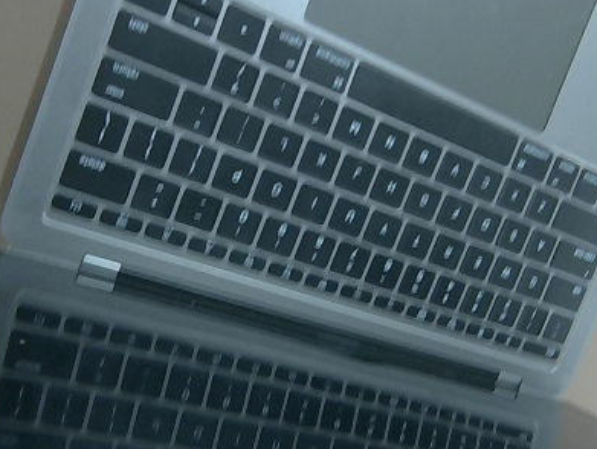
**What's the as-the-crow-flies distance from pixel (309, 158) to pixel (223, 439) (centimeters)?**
14 cm

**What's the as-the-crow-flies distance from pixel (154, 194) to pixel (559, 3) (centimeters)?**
21 cm

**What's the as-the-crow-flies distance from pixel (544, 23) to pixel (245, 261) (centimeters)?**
18 cm

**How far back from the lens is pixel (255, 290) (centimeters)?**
31 cm

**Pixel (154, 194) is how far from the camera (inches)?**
11 in

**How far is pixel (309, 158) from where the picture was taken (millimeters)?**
308 mm

